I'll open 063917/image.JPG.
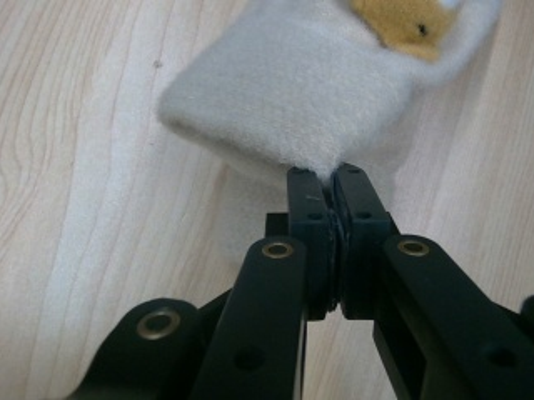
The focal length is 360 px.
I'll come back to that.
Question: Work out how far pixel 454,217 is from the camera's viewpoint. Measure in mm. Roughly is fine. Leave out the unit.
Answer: 170

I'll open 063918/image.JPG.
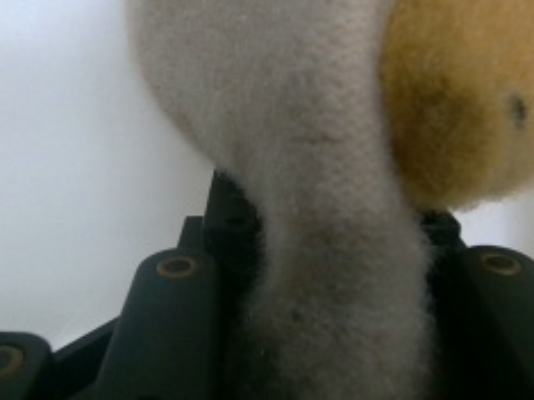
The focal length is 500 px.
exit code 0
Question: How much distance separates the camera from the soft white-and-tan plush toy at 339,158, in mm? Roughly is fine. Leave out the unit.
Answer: 68

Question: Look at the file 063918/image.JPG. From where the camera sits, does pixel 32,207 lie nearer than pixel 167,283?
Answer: No.

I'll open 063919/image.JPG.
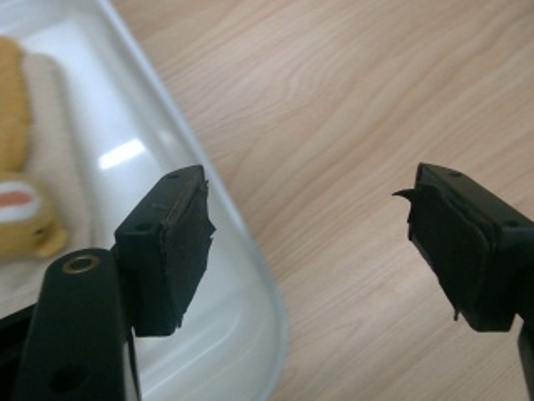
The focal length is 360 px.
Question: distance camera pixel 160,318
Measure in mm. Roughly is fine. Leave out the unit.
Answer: 80

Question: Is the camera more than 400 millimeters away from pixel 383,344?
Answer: No.

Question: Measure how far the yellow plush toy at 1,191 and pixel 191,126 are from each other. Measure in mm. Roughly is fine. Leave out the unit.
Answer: 110

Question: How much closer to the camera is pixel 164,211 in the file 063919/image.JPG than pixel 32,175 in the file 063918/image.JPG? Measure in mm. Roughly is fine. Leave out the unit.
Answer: 64

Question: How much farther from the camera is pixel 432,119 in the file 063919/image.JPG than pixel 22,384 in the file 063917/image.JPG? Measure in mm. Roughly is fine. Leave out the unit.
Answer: 96

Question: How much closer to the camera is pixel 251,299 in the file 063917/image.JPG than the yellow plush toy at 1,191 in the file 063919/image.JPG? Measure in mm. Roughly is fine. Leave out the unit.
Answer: 138

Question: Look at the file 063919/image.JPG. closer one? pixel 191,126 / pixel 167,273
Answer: pixel 167,273

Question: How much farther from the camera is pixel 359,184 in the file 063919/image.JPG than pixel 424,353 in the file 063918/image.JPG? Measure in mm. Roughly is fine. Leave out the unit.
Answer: 171

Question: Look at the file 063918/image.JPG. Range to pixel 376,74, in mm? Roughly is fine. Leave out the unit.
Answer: 67

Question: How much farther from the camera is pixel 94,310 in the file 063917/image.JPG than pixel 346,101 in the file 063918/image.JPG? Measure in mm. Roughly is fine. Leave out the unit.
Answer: 98

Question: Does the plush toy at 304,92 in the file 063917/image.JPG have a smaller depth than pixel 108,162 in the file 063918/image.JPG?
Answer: Yes.

